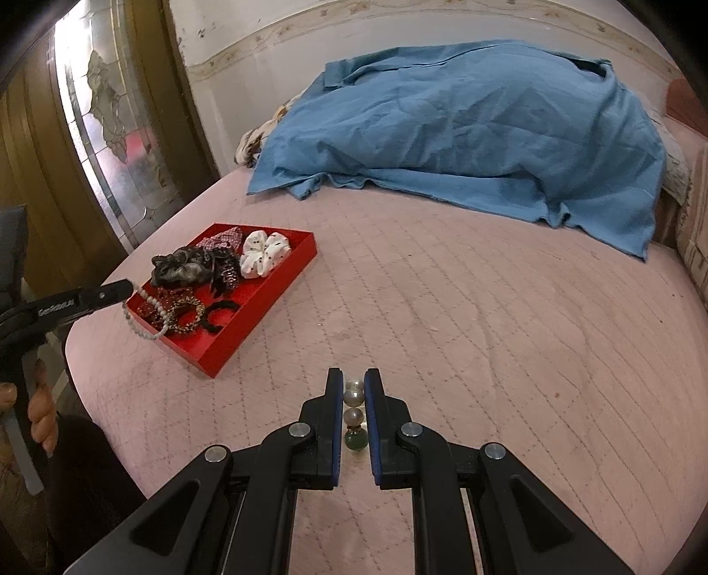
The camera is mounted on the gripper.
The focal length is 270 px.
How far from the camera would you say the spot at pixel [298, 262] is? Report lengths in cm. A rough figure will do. Approximately 36 cm.
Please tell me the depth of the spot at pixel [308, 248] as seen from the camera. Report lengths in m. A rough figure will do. Its depth is about 0.37 m.
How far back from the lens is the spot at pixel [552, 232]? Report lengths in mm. That's 362 mm.
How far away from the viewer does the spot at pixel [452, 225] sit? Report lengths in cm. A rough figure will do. The camera is 41 cm from the spot at pixel [452, 225].
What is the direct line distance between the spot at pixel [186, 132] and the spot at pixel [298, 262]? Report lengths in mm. Somewhere around 1105 mm.
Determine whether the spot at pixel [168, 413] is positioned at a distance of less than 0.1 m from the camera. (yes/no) no
